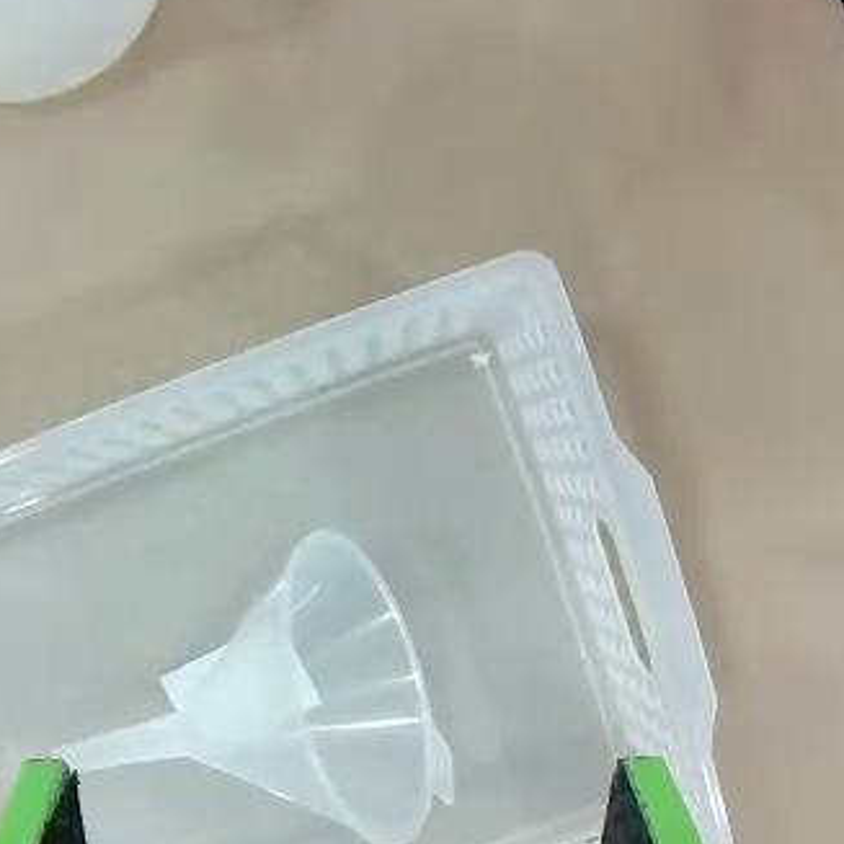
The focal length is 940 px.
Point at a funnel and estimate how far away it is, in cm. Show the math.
Pixel: (305, 705)
Opposite edges: (211, 653), (374, 843)
Apparent size = √((374 − 211)² + (843 − 653)²) = 250 px
Real size ≈ 9.6 cm
Distance from the camera = focal length × real size / apparent size = 940 × 9.6 / 250 = 36.1 cm
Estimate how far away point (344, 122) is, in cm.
31.9
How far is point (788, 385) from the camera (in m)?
0.322
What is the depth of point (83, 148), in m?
0.323
